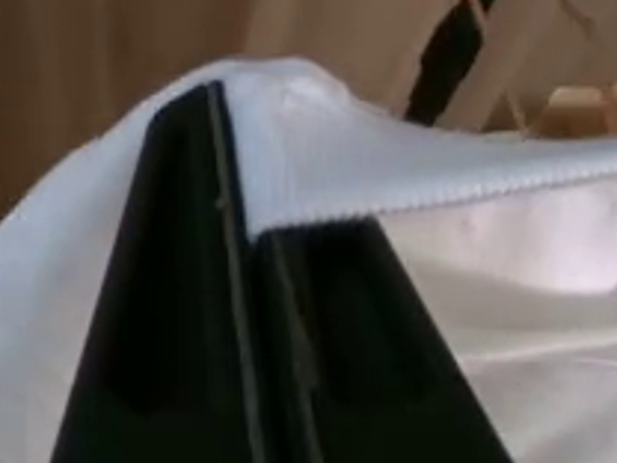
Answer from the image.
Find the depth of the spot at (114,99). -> 0.960 m.
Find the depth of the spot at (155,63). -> 0.937 m.
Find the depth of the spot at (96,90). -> 0.911 m.
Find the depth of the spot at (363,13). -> 1.061 m.
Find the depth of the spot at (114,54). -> 0.901 m.
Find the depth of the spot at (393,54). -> 1.132 m.
